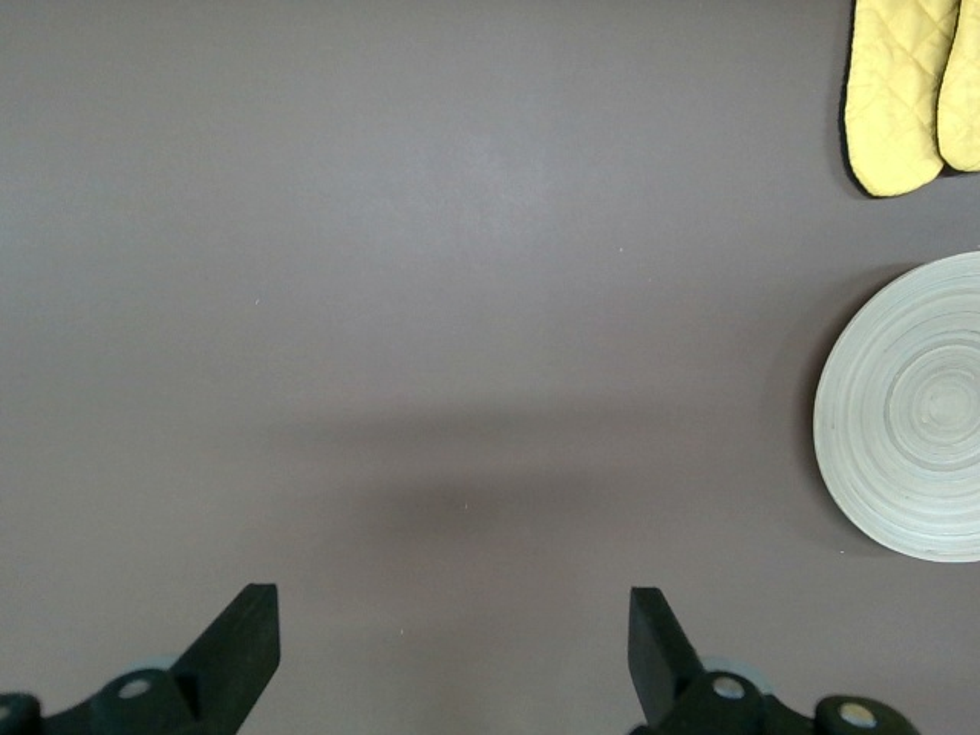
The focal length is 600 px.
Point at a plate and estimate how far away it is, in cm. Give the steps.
Location: (896, 412)
Endpoints: (897, 279), (897, 550)
Apparent span = 550 - 279 = 271 px
Actual span: about 26.8 cm
Distance = focal length * actual span / apparent span = 600 * 26.8 / 271 = 59.3 cm
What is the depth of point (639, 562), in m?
0.60
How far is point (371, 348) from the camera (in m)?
0.56
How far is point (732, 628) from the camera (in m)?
0.62
